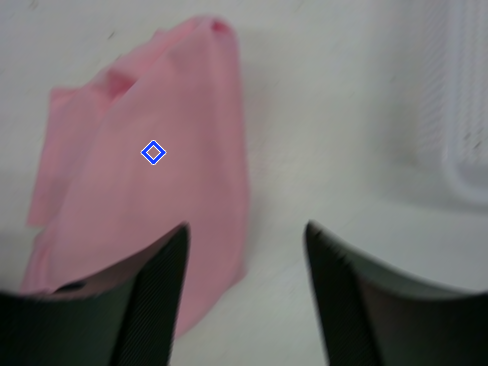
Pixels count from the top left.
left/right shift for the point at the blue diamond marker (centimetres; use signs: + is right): -9.2
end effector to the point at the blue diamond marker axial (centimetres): 13.0
